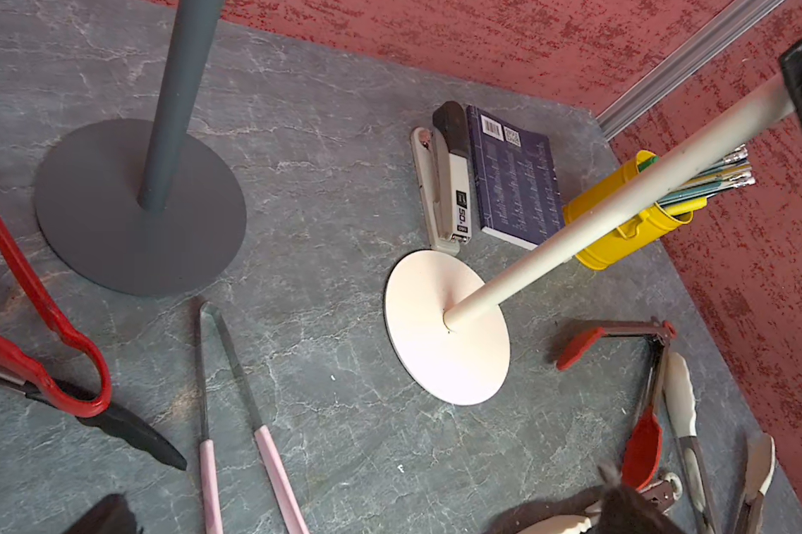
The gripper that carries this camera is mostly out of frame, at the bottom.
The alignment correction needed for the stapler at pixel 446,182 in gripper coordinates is 7.8 centimeters right and 7.5 centimeters down.
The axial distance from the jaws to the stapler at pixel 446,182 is 38.8 centimeters.
